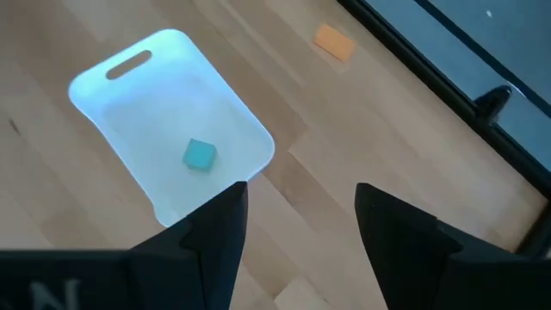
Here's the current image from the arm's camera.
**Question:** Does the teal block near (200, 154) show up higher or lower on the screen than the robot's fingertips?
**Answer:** higher

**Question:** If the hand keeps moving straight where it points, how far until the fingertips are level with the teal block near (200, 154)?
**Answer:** approx. 8.5 inches

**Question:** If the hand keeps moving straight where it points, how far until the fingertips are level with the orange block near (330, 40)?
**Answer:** approx. 14.7 inches

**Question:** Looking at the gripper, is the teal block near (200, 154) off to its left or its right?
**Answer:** left

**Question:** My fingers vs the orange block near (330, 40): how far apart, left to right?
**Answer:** right 3.0 inches

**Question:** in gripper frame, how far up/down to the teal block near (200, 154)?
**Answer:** down 2.4 inches

